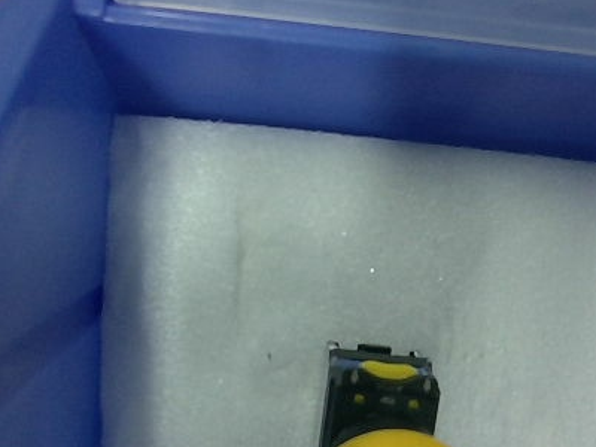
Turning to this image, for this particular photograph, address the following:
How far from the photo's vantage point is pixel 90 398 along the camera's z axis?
0.669 ft

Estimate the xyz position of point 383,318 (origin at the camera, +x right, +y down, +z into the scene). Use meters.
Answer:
(0.026, 0.029, 0.209)

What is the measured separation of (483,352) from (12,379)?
13.3cm

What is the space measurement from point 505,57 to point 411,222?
0.06m

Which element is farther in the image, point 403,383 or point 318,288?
point 318,288

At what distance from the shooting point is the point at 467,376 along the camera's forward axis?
21.1 centimetres

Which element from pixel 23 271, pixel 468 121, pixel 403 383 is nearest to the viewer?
pixel 23 271

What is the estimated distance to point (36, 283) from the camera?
158mm

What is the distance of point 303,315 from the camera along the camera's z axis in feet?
0.68

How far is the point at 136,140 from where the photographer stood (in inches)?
8.06

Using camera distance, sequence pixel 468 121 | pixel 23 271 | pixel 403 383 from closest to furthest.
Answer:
pixel 23 271
pixel 403 383
pixel 468 121

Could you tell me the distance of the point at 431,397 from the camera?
173 millimetres

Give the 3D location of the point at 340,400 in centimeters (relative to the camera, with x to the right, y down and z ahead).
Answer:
(1.1, 4.5, 17.5)

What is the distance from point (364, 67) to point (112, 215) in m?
0.09

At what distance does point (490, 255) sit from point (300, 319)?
62 mm

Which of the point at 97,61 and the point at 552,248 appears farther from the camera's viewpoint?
the point at 552,248

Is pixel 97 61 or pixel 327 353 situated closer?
pixel 97 61

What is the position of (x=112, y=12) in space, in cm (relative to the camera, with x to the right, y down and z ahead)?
(-4.3, -4.9, 16.4)

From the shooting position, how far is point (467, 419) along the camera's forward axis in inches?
8.36

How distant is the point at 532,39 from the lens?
0.17 metres

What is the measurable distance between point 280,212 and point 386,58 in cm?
5.8

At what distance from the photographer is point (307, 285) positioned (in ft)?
0.68

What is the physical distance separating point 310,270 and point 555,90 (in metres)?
0.09
